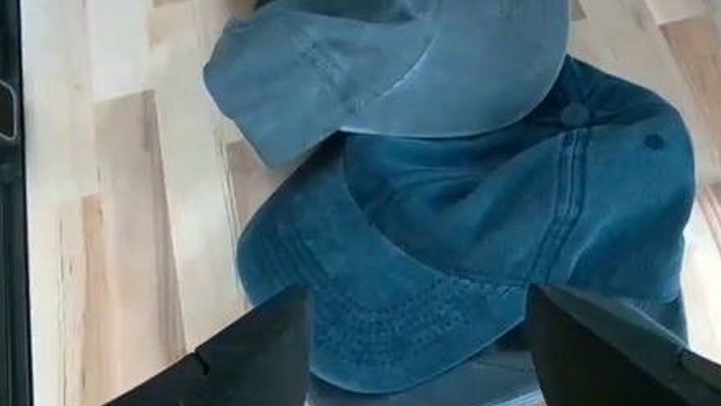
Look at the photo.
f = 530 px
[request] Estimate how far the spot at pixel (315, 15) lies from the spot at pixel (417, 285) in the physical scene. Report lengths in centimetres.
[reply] 15.2 centimetres
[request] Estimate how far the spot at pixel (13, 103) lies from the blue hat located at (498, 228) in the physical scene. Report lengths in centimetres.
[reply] 34.4 centimetres
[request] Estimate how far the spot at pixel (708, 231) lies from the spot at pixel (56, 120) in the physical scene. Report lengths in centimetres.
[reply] 44.3 centimetres
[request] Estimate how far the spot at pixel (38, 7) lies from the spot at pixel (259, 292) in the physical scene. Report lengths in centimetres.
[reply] 31.6 centimetres
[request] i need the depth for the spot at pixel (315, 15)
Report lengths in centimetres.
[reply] 28.5 centimetres
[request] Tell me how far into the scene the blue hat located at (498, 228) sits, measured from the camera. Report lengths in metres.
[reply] 0.245 metres
